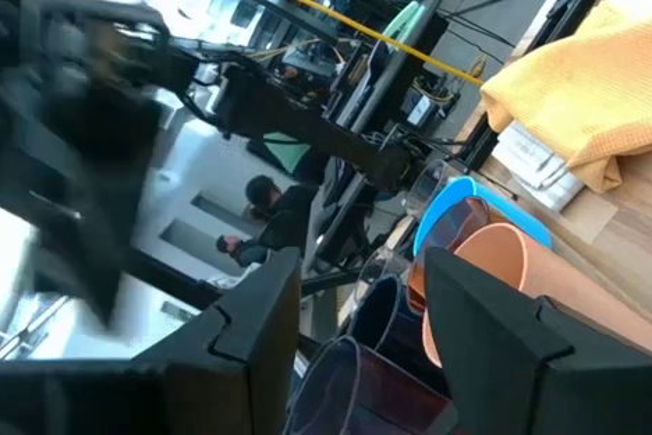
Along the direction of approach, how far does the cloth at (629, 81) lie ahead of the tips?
34.0 centimeters.
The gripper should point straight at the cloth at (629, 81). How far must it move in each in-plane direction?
28.0 centimeters right, then 0.0 centimeters up.
